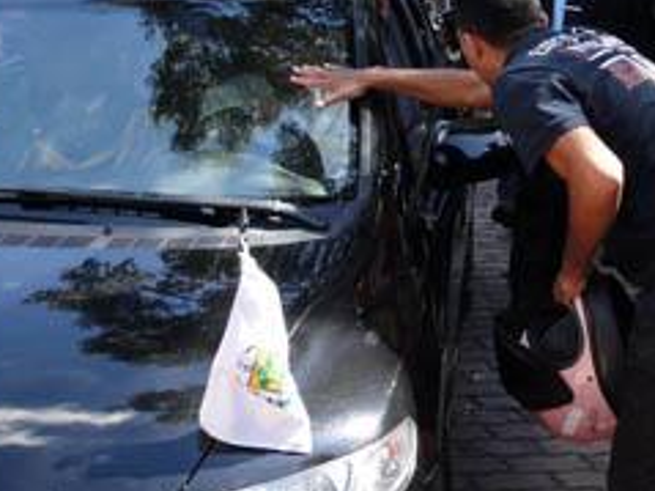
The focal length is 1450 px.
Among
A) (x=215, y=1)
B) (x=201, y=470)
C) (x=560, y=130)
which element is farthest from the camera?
(x=215, y=1)

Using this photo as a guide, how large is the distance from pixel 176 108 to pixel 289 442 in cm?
118

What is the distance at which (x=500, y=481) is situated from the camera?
4646mm

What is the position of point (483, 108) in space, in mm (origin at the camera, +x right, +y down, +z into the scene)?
(418, -369, 3947)

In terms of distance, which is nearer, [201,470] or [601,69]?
[201,470]

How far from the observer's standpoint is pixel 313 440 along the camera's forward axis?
2383 millimetres

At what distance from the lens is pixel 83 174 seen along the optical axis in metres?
3.14

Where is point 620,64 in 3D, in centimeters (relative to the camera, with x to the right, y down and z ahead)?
(62, -39, 315)

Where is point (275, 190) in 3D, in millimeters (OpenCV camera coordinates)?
(-113, -118, 3126)

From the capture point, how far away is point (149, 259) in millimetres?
2833

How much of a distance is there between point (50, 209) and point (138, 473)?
37.2 inches

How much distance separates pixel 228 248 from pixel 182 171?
0.33 metres

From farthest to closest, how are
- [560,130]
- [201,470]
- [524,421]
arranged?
1. [524,421]
2. [560,130]
3. [201,470]

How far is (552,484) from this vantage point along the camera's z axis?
4.64 metres

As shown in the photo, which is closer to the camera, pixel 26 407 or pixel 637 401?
pixel 26 407

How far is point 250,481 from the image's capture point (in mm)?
2274

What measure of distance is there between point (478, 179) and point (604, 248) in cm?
51

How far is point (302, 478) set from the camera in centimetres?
232

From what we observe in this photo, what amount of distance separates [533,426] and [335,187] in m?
2.26

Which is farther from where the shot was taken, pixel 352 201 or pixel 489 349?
pixel 489 349

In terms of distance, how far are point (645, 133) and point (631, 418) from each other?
0.61m

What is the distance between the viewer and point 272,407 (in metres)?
2.31

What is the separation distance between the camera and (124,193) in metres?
3.07
